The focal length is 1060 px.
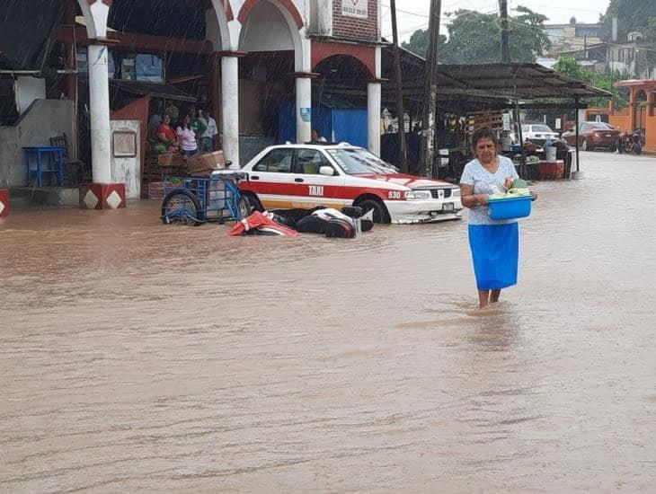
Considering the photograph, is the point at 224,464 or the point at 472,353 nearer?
the point at 224,464

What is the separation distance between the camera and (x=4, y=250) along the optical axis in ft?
46.3

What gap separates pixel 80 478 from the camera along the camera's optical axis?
197 inches

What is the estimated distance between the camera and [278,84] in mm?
28812

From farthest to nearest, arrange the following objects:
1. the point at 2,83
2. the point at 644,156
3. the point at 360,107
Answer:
the point at 644,156
the point at 360,107
the point at 2,83

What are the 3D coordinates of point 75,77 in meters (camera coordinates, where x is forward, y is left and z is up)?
(22.19, 5.27, 3.53)

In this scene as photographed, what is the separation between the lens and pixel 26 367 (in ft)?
23.8

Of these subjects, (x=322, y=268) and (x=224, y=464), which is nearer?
(x=224, y=464)

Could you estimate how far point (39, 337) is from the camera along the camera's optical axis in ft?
27.3

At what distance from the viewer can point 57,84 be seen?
2283cm

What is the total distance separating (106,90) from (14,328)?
1210cm

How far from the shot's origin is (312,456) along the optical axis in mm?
5332

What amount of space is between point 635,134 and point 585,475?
1919 inches

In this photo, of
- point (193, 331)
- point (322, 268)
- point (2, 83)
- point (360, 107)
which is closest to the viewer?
point (193, 331)

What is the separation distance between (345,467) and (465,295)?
17.4ft

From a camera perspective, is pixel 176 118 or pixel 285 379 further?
pixel 176 118

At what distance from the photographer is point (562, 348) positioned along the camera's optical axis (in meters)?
7.77

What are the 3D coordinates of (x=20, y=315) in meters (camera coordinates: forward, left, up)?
(9.27, 2.68, -0.60)

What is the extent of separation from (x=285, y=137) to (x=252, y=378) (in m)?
21.4

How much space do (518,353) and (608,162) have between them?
36413mm

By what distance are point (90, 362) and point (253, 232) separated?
8193 millimetres

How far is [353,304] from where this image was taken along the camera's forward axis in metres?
9.83

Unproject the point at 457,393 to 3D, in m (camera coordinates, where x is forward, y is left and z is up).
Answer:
(6.54, -0.80, -0.90)
